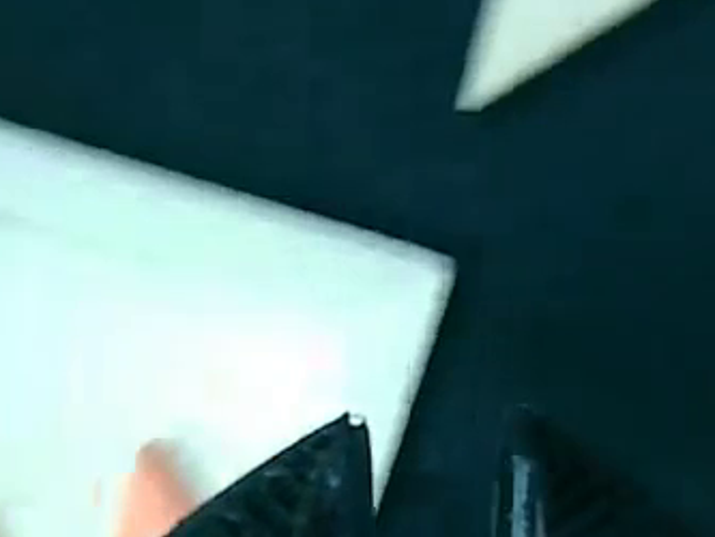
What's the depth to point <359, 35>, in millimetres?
138 millimetres

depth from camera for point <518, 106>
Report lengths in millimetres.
139 millimetres

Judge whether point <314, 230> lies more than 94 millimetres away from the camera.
yes

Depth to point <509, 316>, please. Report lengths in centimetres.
15 centimetres

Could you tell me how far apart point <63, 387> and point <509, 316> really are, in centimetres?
7 centimetres

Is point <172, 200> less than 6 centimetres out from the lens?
no

